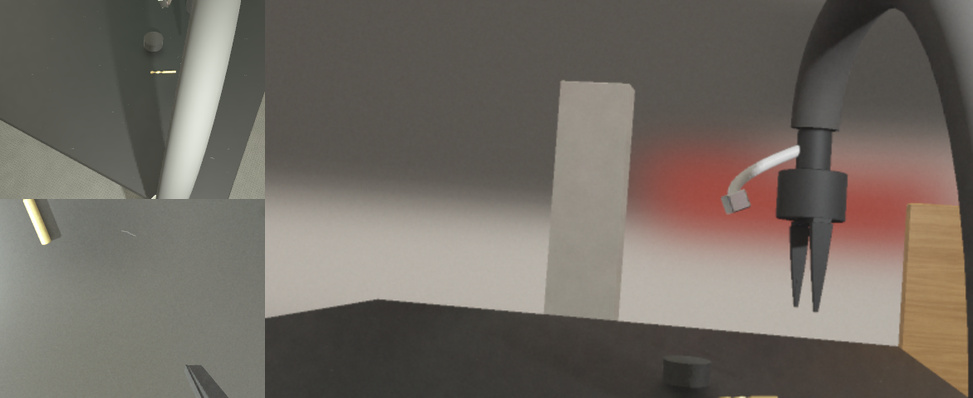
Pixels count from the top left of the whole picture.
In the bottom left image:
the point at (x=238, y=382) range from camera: 11.4 in
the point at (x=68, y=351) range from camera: 10.2 in
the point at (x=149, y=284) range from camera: 9.5 in
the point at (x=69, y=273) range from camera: 9.0 in
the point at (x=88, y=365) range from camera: 10.5 in
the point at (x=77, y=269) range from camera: 9.0 in
